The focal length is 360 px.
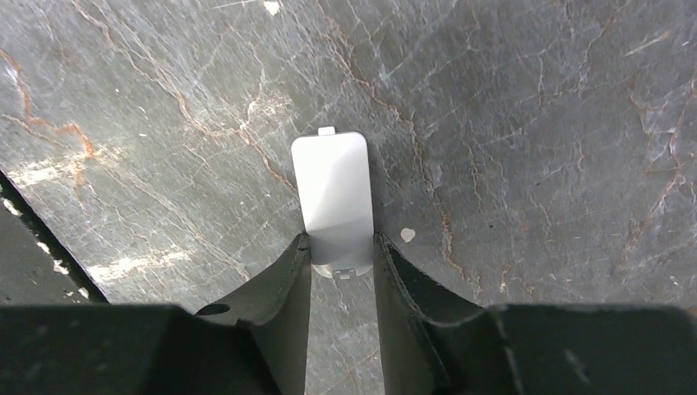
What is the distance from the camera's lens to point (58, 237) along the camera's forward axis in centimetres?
15.4

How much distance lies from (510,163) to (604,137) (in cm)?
3.3

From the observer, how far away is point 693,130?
12.6 centimetres

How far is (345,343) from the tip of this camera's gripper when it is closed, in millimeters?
70

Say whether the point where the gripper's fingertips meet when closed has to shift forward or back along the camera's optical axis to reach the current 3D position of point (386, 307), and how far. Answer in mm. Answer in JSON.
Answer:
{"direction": "back", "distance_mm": 58}

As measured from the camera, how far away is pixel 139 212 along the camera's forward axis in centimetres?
14.7

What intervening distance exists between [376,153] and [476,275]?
0.08 meters

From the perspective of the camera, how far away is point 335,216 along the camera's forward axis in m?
0.14

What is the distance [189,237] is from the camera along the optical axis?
15.3 cm

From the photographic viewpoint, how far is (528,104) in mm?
122

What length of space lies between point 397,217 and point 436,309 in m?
0.08

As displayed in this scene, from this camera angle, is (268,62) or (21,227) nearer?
(268,62)

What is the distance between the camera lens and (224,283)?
167mm

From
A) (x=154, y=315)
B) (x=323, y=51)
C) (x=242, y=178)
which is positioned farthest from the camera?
(x=242, y=178)

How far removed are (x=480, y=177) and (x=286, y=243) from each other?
0.08 m

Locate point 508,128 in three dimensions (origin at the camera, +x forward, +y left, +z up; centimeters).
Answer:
(12.7, -5.8, 2.5)

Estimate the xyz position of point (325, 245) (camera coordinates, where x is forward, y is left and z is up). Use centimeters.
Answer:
(14.5, 0.9, -1.9)

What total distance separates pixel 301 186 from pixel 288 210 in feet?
0.05

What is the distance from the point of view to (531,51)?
113mm

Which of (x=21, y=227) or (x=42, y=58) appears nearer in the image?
(x=42, y=58)

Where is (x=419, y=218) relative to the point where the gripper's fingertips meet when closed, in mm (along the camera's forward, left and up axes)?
(-3, -31, 9)

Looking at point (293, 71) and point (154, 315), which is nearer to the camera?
point (154, 315)

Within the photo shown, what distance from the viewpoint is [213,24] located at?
11.1 cm

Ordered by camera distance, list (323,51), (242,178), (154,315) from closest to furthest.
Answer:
(154,315), (323,51), (242,178)

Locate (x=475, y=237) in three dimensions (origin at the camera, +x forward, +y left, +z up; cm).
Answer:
(15.1, -5.5, -1.7)

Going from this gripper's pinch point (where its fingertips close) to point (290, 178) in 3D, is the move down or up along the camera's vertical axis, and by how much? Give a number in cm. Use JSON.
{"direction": "up", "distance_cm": 2.5}
